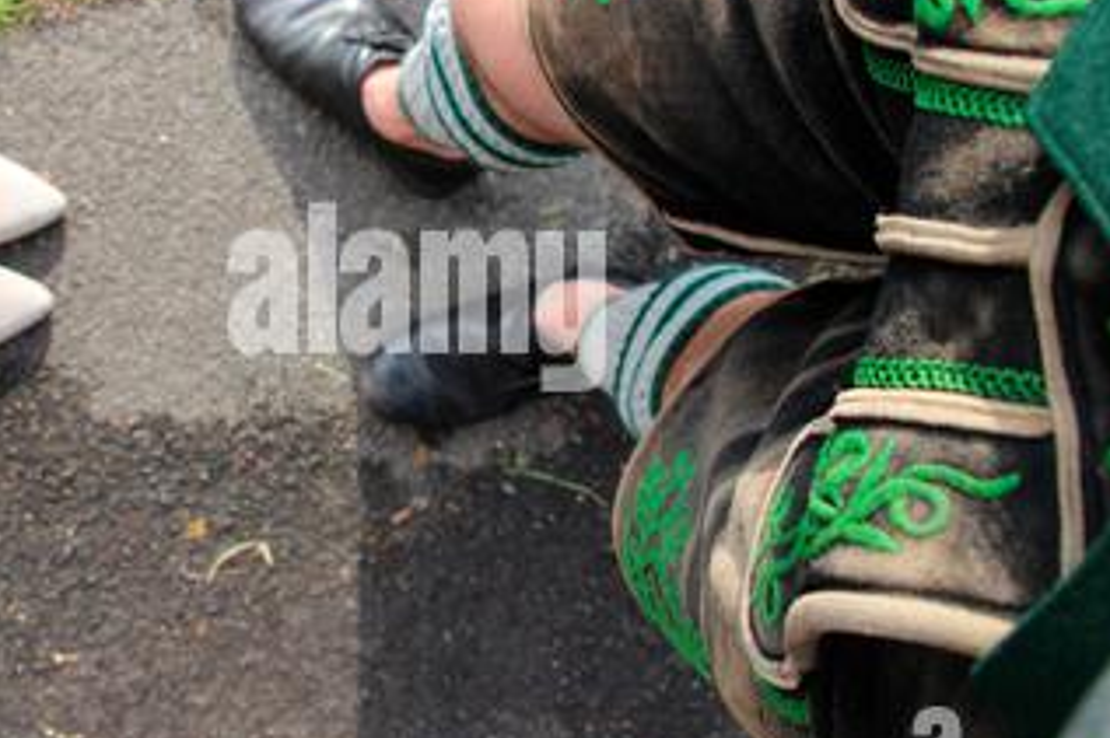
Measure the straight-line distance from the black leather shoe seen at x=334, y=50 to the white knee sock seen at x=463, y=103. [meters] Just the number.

0.25

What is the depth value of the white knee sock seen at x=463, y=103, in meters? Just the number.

1.67

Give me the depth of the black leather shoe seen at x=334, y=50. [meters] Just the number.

1.89

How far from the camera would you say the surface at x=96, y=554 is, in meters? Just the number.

1.87

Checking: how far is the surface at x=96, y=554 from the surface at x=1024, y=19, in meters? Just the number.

1.00

